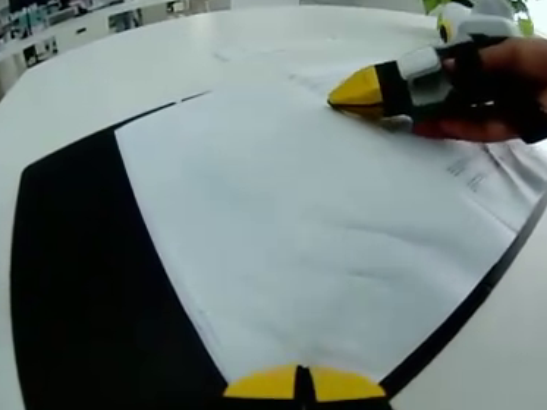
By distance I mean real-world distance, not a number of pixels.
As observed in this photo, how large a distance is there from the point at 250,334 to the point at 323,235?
69 mm

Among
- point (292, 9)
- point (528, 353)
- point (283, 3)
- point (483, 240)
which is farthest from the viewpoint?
point (283, 3)

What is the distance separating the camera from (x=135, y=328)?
132 mm

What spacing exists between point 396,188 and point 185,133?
0.582 ft

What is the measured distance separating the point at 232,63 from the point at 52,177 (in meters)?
0.288

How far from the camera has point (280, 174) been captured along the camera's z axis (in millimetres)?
209

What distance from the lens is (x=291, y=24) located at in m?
0.649

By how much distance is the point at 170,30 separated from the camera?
668mm

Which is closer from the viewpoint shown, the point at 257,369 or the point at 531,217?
the point at 257,369

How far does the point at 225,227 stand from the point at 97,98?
31.4 centimetres

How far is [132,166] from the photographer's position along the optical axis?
8.96 inches

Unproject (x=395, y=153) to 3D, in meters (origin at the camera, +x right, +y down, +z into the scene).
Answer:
(0.093, -0.041, 0.224)

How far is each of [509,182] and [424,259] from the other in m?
0.130

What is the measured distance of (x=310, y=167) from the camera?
213 millimetres

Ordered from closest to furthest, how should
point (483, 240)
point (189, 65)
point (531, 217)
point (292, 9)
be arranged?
point (483, 240) → point (531, 217) → point (189, 65) → point (292, 9)

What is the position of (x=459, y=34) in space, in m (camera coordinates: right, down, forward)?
(0.145, -0.142, 0.188)

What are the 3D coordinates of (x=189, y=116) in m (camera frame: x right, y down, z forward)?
(-0.080, -0.085, 0.279)

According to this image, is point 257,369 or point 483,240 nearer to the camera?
point 257,369

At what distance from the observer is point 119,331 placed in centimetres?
13.1

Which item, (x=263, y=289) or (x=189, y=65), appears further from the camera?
(x=189, y=65)

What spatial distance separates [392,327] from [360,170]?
4.52 inches

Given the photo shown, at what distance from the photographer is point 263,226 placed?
17.7cm

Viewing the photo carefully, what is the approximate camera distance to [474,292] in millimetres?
142
